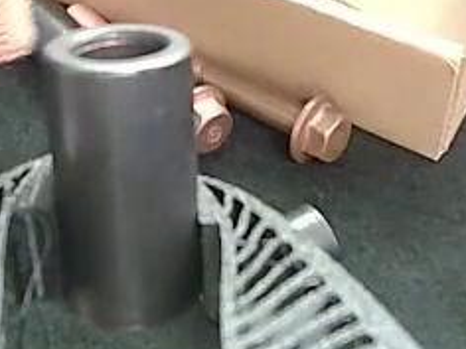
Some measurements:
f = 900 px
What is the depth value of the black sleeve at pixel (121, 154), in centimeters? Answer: around 11.0 centimeters
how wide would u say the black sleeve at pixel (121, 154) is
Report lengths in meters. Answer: around 0.019 meters
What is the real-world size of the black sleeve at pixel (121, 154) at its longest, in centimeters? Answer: around 3.9 centimeters
